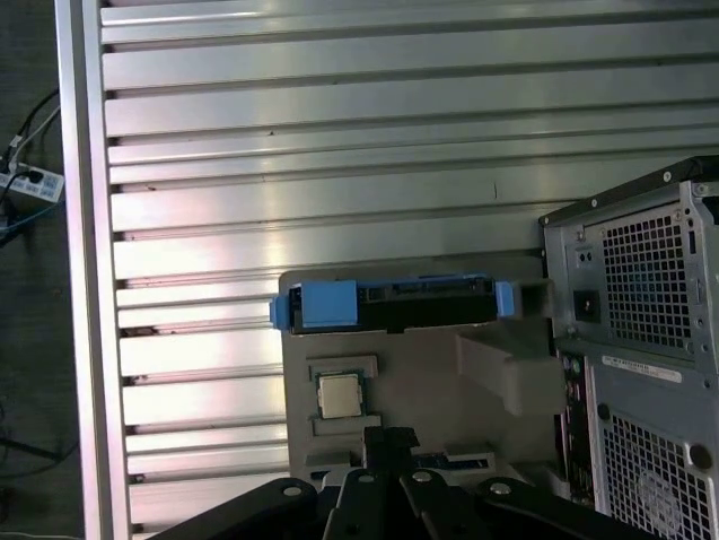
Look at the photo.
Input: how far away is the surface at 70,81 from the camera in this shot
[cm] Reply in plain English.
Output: The depth of the surface at 70,81 is 37.1cm.
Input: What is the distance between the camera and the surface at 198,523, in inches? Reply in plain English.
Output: The estimated depth of the surface at 198,523 from the camera is 3.7in.
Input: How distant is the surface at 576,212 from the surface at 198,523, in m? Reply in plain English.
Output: The vector from the surface at 198,523 to the surface at 576,212 has a length of 0.306m.
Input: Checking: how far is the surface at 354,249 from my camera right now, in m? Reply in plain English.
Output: From where the picture was taken, the surface at 354,249 is about 0.373m away.
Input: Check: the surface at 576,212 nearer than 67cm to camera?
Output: Yes
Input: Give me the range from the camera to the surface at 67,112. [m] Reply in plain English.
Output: Looking through the camera, the surface at 67,112 is about 0.370m away.
